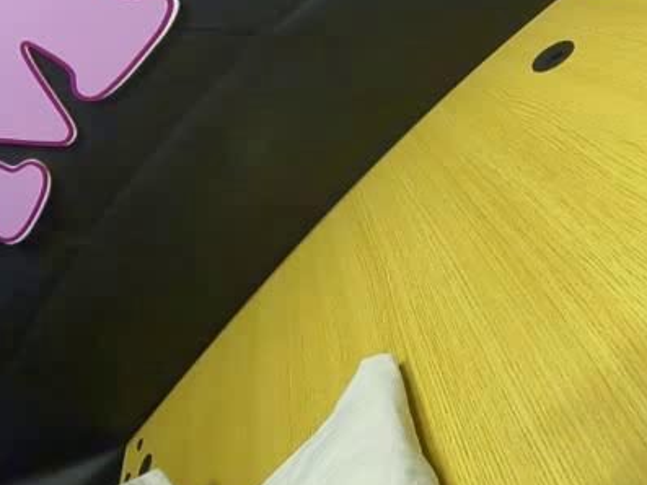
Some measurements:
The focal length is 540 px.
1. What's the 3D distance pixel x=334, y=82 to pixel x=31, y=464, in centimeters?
The distance is about 86.4 cm.
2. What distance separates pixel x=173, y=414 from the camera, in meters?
Maybe 0.764 m.
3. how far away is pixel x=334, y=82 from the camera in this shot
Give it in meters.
0.628 m, roughly.
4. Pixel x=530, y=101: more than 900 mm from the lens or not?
no
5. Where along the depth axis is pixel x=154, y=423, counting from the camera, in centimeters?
Its depth is about 82.4 cm.
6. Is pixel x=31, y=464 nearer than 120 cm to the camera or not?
yes
